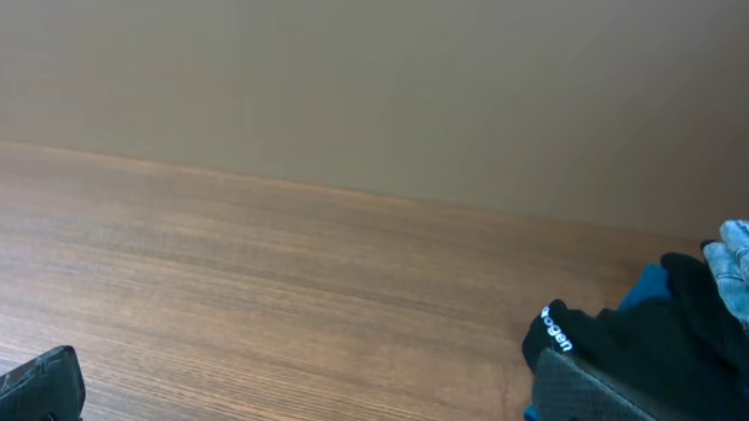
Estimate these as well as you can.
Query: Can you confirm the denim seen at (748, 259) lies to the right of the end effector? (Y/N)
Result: Y.
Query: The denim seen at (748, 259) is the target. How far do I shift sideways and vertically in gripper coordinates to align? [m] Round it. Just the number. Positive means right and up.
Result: [+0.33, -0.12]
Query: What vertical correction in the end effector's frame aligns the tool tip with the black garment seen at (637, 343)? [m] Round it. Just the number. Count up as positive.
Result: -0.18
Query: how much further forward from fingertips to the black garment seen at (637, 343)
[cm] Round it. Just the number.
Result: 21
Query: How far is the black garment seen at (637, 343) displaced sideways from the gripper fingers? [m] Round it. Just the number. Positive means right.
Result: +0.24
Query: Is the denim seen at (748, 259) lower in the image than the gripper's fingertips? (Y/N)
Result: N.
